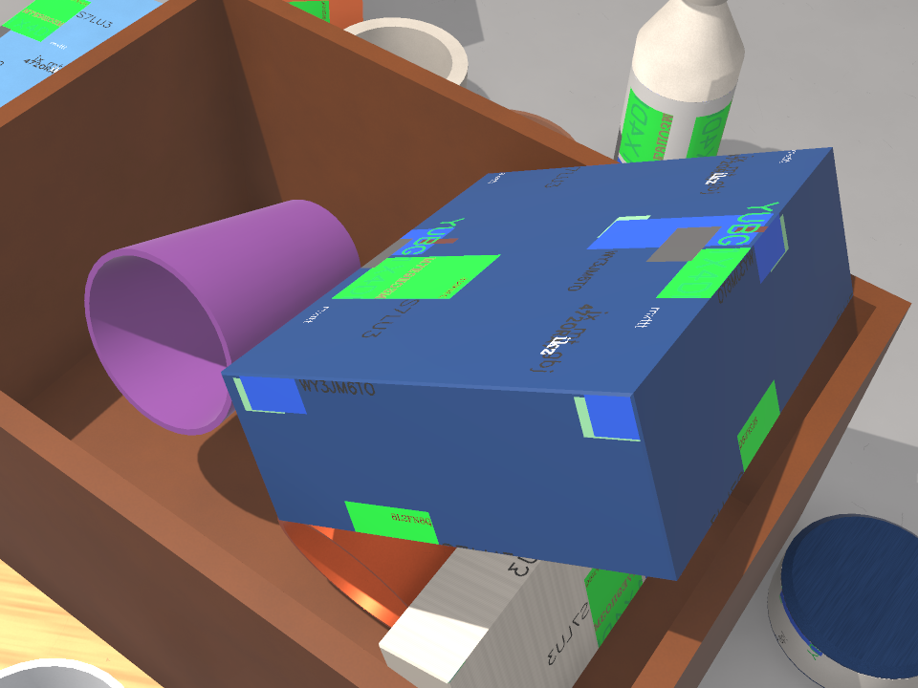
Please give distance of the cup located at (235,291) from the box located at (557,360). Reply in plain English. The cup located at (235,291) and the box located at (557,360) are 0.192 m apart.
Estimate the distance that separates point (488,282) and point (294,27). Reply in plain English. A string stretched from point (488,282) to point (294,27) would measure 0.230 m.
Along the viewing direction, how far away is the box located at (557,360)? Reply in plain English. The camera sees the box located at (557,360) at a depth of 0.341 m.
